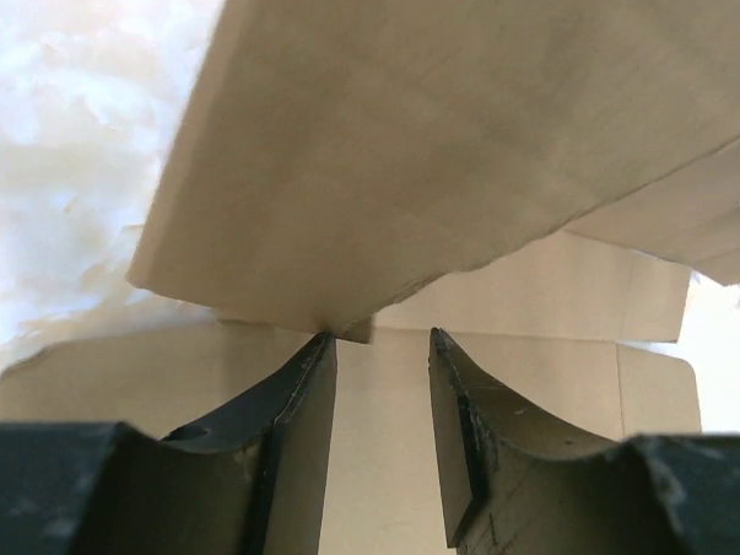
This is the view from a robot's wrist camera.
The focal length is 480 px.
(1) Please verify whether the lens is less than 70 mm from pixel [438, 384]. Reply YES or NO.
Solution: NO.
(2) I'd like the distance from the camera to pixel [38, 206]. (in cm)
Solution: About 16.5 cm from the camera.
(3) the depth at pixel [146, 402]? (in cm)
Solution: Roughly 17.0 cm.
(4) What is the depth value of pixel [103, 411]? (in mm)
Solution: About 163 mm.
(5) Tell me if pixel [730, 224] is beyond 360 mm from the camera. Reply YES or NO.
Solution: NO.
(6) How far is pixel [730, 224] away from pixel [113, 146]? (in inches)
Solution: They're about 12.0 in apart.
